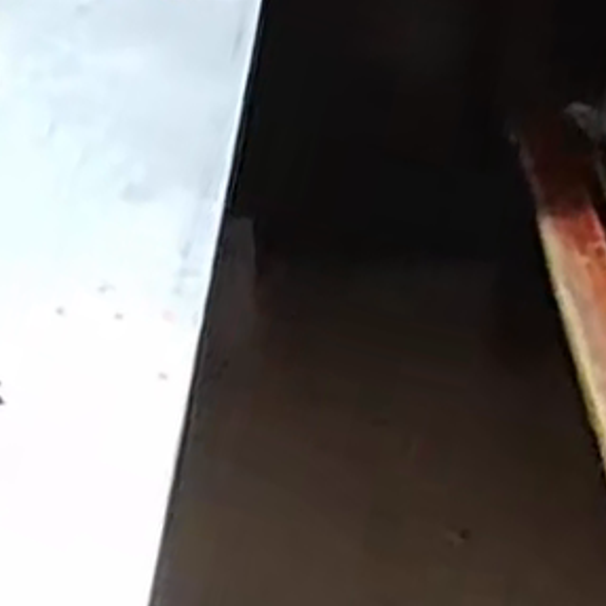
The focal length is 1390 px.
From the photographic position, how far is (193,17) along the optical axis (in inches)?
35.17

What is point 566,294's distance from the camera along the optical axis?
1039 millimetres

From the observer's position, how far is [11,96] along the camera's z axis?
2.614 feet

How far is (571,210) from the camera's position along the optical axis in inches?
46.15

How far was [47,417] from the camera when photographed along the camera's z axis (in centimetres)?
55.3

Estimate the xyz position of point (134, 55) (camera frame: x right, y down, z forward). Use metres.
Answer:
(-0.105, -0.153, 0.850)

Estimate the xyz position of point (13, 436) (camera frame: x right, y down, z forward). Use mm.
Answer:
(-114, 53, 545)

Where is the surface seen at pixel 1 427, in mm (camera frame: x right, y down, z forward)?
(-119, 50, 548)

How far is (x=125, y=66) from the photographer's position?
83.5 cm

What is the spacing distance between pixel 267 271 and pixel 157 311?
94.9cm

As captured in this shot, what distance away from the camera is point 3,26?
2.895ft

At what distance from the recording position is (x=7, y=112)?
2.581 ft

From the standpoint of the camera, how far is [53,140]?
0.78 meters
